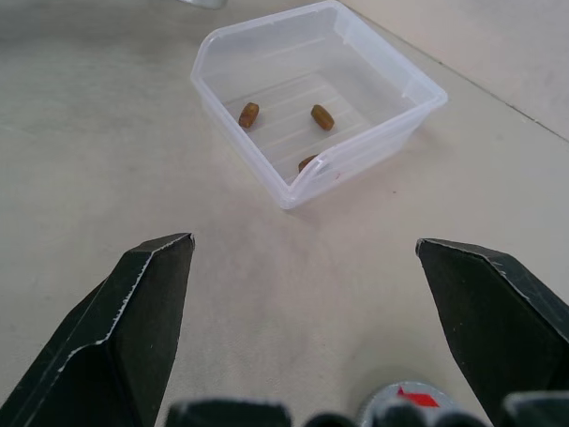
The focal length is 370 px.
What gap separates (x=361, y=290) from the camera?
9.12 inches

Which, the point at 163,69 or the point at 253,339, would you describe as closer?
the point at 253,339

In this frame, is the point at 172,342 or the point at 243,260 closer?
the point at 172,342

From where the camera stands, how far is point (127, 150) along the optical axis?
257 mm

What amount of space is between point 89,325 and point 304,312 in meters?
0.168

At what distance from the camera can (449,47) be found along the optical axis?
0.403 meters

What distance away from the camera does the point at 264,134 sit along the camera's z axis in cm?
28.6

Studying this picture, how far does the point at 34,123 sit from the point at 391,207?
262 millimetres

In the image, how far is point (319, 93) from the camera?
32.5cm

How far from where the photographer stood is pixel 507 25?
36.9 cm

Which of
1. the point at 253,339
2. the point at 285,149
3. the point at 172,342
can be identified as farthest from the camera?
the point at 285,149

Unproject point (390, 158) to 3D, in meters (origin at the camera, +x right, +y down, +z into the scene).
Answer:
(0.084, -0.044, 0.297)

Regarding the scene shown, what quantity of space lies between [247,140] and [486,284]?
182 mm

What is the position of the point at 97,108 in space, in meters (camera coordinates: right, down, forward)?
(-0.141, -0.079, 0.272)

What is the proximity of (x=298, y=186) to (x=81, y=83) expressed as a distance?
0.196 m

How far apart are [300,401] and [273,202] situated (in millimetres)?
126

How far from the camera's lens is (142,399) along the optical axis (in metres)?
0.066

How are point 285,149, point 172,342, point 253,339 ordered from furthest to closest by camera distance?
point 285,149 → point 253,339 → point 172,342

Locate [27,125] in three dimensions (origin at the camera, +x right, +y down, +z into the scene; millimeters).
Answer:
(-182, -62, 252)

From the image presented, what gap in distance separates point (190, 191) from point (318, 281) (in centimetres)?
10.4

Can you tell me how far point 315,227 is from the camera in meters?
0.252

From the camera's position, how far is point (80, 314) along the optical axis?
6.2 centimetres
